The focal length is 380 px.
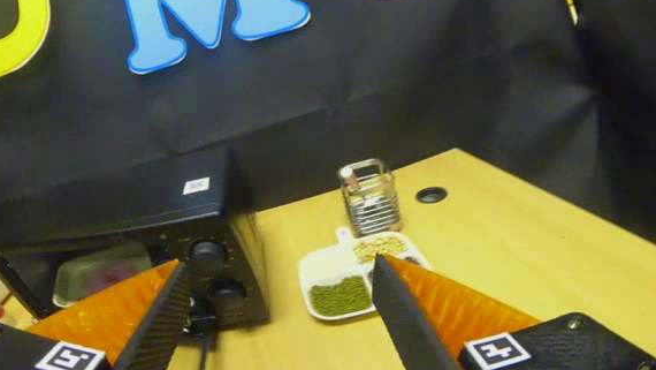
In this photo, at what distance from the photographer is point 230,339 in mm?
404

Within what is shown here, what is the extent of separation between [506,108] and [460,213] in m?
0.32

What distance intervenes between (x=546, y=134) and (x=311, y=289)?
2.118ft

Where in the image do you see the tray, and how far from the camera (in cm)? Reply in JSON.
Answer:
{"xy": [98, 277], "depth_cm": 35.5}

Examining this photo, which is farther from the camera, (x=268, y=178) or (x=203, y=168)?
(x=268, y=178)

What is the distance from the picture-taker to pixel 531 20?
0.62 meters

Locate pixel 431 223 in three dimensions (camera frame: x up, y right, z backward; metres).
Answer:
(-0.070, 0.156, -0.546)

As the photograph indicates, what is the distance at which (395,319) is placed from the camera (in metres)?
0.13

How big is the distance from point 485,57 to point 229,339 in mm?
708

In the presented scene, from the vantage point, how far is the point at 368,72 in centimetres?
62.1

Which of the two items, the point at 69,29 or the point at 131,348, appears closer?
the point at 131,348

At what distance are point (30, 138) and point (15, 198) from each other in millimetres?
171

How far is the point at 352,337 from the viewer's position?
15.02 inches

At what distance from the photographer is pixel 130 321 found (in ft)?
0.32

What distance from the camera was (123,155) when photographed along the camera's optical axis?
593mm

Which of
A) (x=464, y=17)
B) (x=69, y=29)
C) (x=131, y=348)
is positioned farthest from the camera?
(x=464, y=17)

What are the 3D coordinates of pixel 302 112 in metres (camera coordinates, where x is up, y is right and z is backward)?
(0.141, -0.044, -0.624)

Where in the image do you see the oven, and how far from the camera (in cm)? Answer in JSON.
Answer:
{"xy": [155, 248], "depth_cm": 34.8}

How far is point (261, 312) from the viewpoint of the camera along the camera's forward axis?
412 millimetres
